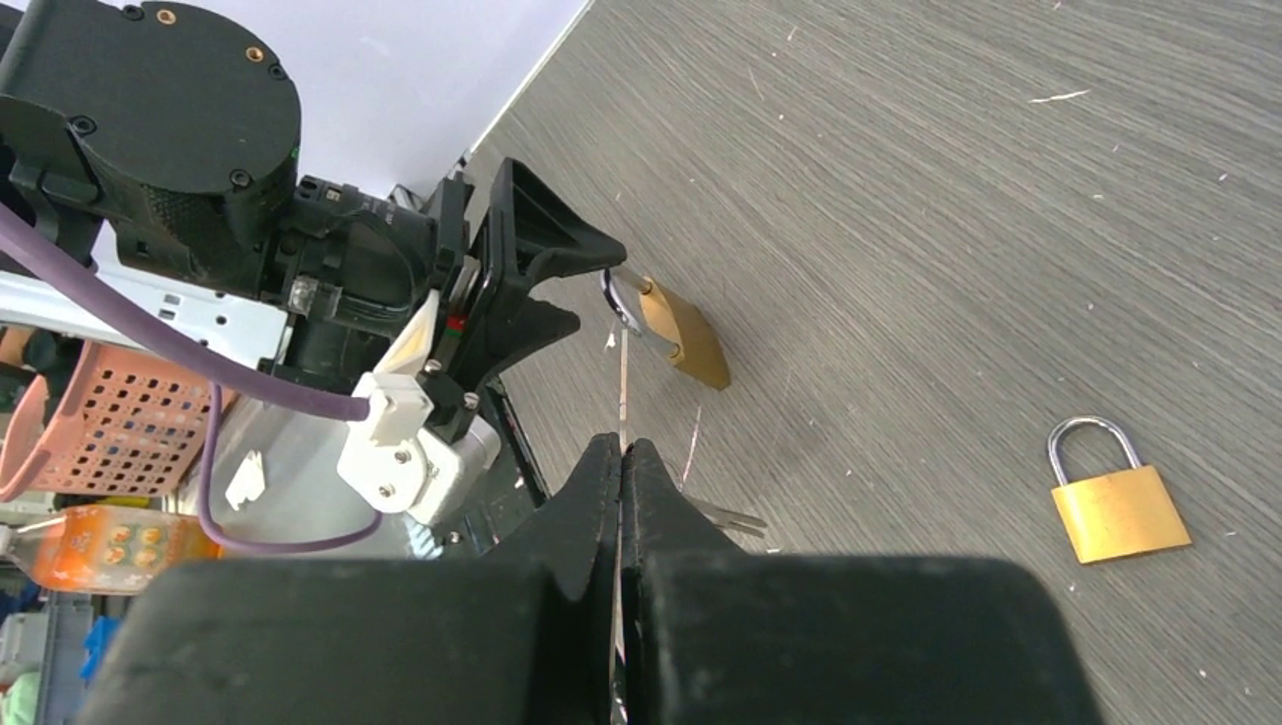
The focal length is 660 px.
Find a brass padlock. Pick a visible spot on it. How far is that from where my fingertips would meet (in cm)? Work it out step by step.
Where the fingertips would meet: at (619, 450), depth ≈ 14.9 cm
Brass padlock: at (1119, 514), depth ≈ 24.9 cm
Ahead = object depth - fingertip depth = 24.9 - 14.9 = 10.0 cm
Right of the fingertips ≈ 19.0 cm
Down from the fingertips ≈ 3.7 cm
Distance = √(ahead² + right² + down²) = √(10.0² + 19.0² + 3.7²) = 21.8 cm
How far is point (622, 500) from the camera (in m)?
0.103
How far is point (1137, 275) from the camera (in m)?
0.280
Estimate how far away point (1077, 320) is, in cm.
28.9
